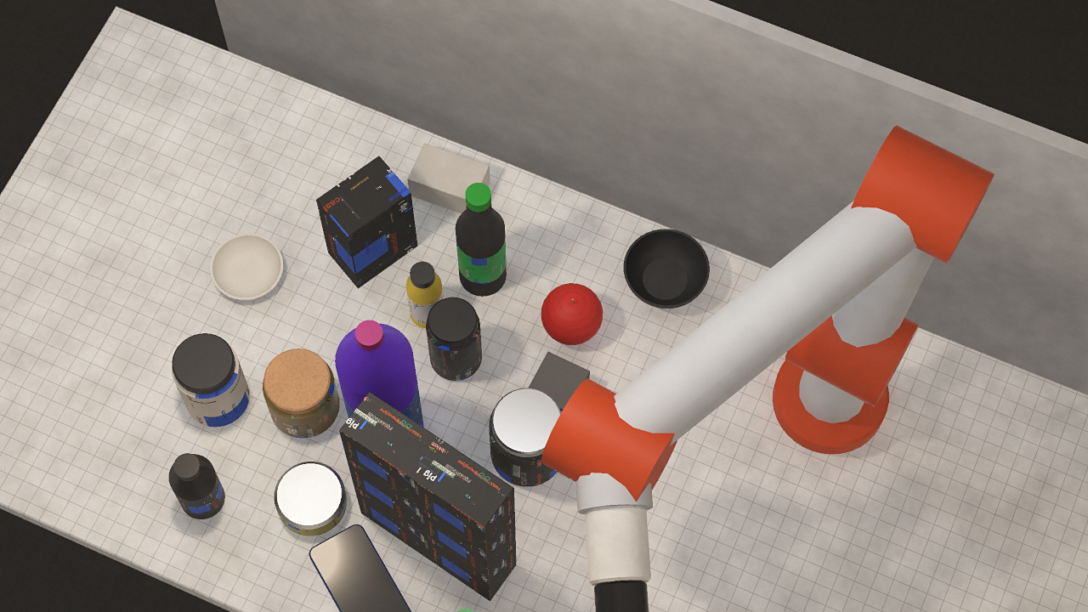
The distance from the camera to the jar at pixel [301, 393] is 2.38 metres.
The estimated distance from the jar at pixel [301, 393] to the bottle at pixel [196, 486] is 0.16 metres.
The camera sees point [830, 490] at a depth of 2.44 metres.
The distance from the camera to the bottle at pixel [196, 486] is 2.33 metres.
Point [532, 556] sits 2.40 metres from the camera.
